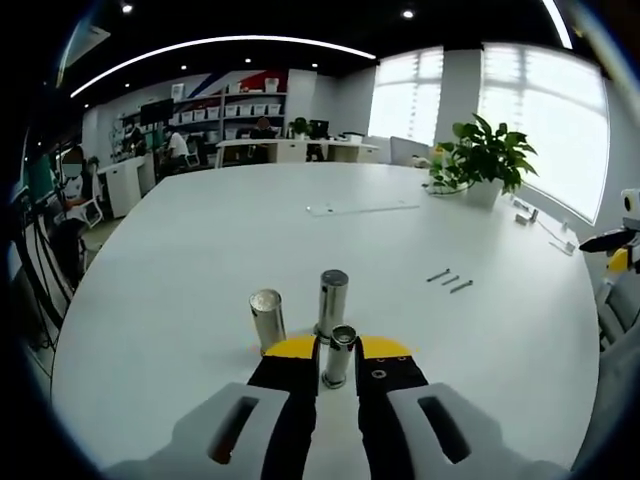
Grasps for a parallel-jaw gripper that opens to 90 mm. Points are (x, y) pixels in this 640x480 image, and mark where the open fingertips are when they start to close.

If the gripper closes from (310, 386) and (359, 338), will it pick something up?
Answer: Yes

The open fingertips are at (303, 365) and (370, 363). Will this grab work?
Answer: Yes

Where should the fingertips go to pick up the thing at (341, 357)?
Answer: [[318, 376], [353, 347]]

